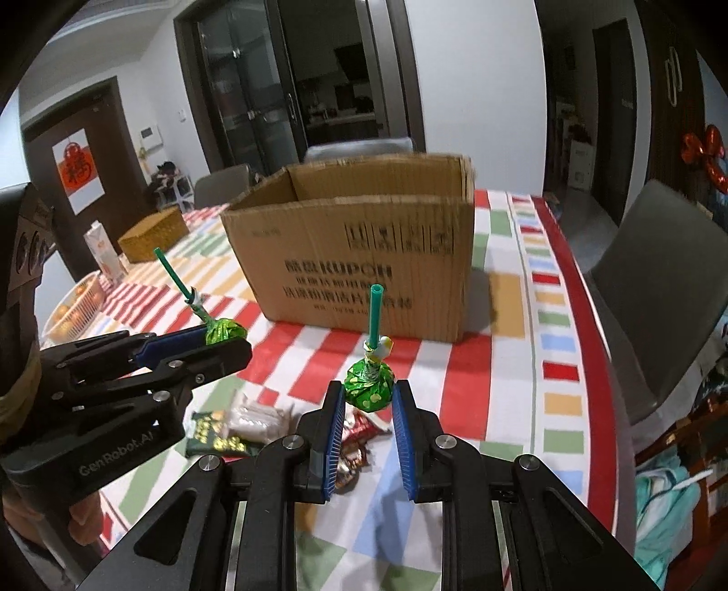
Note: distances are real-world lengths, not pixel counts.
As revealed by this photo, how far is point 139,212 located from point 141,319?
2017 mm

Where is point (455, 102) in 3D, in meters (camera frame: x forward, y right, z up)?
(0.955, 0.394, 0.943)

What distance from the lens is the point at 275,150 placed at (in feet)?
5.082

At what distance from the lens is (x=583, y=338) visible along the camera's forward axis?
238 millimetres

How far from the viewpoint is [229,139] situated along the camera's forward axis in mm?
1551

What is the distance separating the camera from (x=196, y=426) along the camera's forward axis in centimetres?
22.1

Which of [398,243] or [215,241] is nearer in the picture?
[398,243]

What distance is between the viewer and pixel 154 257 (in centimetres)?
60.2

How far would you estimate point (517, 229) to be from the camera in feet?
1.359

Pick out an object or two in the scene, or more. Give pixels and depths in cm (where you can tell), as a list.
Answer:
- wicker basket (153, 234): 57.5 cm
- white packet (255, 421): 20.0 cm
- carton (103, 252)
- red wrapped candy (360, 430): 20.0 cm
- box (355, 255): 22.1 cm
- dark green packet (214, 439): 21.1 cm

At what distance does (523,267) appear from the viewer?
0.337m

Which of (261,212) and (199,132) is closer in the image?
(261,212)

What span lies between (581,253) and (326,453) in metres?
2.129

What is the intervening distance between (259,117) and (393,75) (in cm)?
89.1

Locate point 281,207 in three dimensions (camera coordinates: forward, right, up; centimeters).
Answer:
(20.6, -6.9, 8.4)

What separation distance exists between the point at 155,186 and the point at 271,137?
107.8cm

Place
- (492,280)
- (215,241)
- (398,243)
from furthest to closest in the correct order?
(215,241) → (492,280) → (398,243)

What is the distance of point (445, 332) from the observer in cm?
25.5
